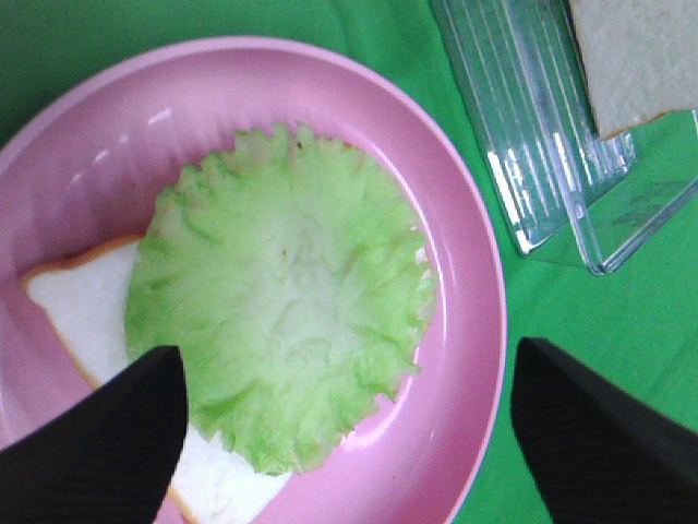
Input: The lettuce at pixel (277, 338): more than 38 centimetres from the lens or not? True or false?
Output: False.
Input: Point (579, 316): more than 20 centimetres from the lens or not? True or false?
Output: True.
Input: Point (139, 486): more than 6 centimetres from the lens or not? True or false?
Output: True.
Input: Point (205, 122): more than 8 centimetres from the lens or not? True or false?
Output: True.
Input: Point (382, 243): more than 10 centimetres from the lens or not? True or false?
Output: True.
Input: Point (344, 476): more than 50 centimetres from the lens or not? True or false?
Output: False.
